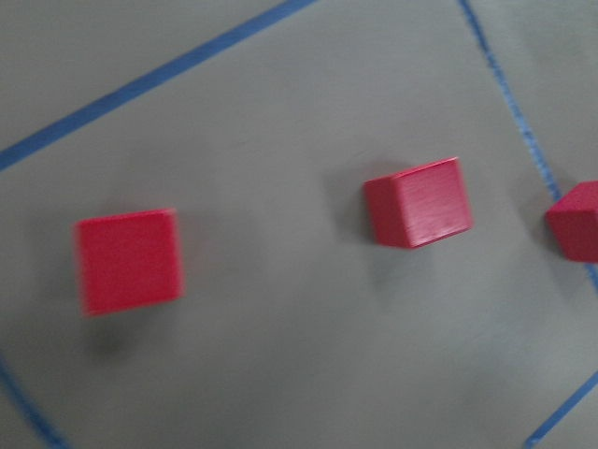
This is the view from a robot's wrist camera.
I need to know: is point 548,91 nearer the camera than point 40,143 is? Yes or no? no
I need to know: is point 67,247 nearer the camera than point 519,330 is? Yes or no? yes
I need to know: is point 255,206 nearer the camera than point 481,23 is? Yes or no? yes
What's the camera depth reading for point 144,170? 28.4 cm.
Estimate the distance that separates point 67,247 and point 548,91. Best guess: 39.1 cm.
